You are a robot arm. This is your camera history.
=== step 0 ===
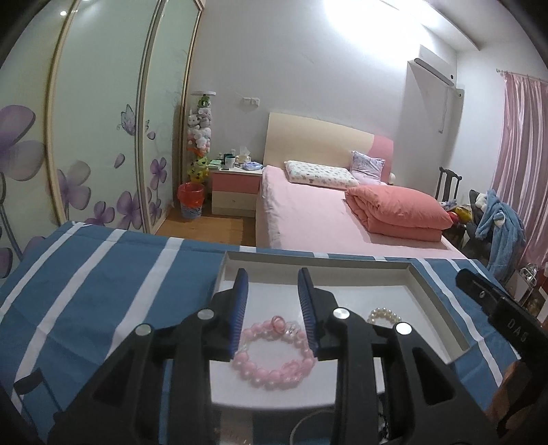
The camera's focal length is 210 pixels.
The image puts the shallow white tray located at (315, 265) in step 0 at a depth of 30 centimeters.
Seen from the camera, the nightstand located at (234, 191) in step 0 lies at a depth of 188 centimeters.
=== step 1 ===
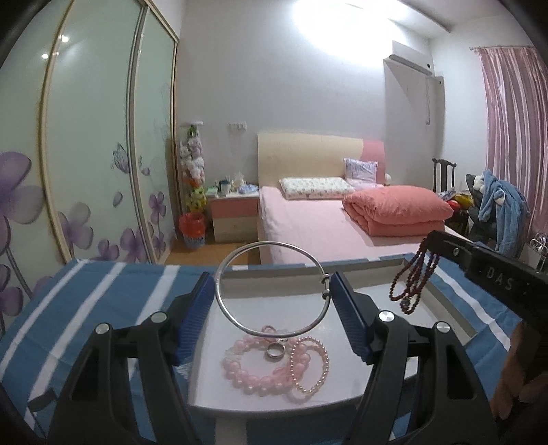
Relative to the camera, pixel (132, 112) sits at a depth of 103 centimeters.
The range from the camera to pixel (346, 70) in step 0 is 169 centimeters.
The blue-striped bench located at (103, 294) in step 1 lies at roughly 26 centimeters from the camera.
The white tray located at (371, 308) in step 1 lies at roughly 8 centimeters from the camera.
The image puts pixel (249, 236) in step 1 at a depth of 200 centimeters.
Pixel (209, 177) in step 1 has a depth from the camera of 210 centimeters.
